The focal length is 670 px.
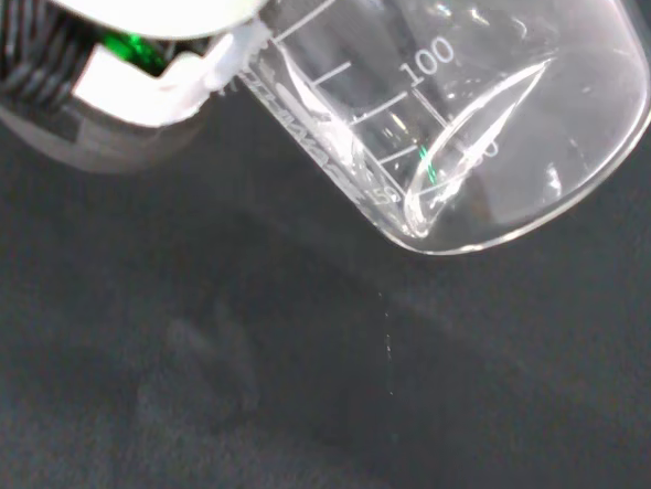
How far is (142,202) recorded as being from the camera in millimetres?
244

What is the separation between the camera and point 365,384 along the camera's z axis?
0.246 m

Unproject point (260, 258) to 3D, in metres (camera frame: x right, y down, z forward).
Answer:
(-0.024, 0.005, 0.248)

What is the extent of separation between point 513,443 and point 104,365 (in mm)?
150

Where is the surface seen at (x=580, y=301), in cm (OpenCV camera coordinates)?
(10.1, 2.3, 26.6)

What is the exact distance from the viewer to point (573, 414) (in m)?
0.258

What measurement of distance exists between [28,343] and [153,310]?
4.1cm

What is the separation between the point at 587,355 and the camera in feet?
0.863

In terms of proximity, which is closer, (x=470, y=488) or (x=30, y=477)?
(x=30, y=477)

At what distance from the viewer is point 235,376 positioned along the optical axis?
9.39 inches

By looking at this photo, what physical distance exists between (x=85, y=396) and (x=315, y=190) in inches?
4.26

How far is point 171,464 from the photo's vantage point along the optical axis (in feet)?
0.755

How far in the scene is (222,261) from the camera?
9.65 inches

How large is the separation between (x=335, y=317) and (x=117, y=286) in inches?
3.08

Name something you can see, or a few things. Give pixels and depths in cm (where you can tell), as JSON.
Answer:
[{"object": "held beaker", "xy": [462, 119]}, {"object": "dark cloth", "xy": [199, 395], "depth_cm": 23.5}]

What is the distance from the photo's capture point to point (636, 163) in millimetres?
281

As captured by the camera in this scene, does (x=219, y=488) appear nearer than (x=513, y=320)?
Yes

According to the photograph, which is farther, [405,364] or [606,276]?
[606,276]
